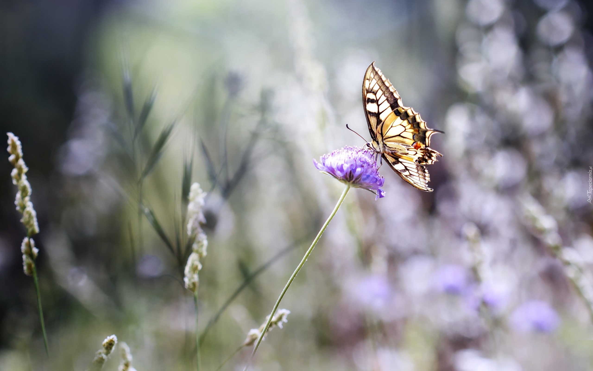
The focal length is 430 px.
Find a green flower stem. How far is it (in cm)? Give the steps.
Location: (298, 270)
Edge pixels: (245, 370), (348, 184)
Size in pixels = sqrt((348 - 245)^2 + (370 - 184)^2) = 213 px
Real size ≈ 10.6 cm
Distance = focal length * real size / size in pixels = 430 * 10.6 / 213 = 21.4 cm
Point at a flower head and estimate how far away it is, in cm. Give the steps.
Location: (195, 236)
Edge pixels: (194, 293), (197, 184)
Size in pixels = sqrt((197 - 194)^2 + (293 - 184)^2) = 109 px
Real size ≈ 6.2 cm
Distance = focal length * real size / size in pixels = 430 * 6.2 / 109 = 24.5 cm
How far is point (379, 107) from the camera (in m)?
0.391
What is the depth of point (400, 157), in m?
0.376
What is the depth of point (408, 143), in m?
0.387
